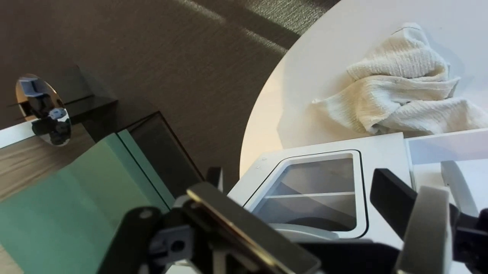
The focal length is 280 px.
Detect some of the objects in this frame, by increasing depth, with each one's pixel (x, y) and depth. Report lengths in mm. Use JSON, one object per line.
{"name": "white cloth", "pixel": [403, 84], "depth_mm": 424}
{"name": "white plastic drawer unit", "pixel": [314, 193], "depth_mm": 425}
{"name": "round mirror", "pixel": [39, 104], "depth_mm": 1588}

